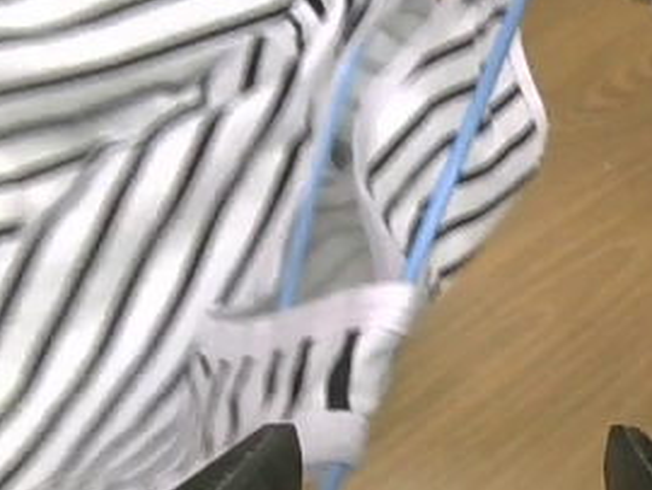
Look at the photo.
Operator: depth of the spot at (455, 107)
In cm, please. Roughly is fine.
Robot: Its depth is about 38 cm.
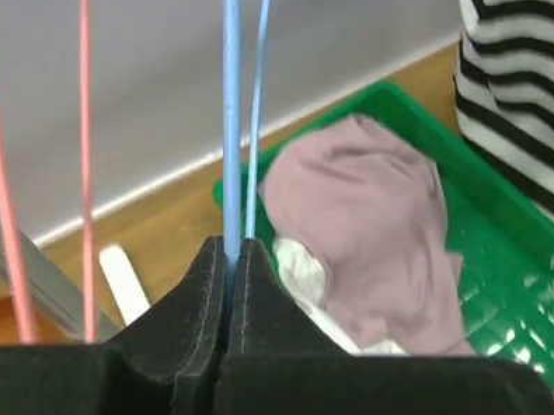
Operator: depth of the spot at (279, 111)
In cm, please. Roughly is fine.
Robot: Its depth is about 69 cm.
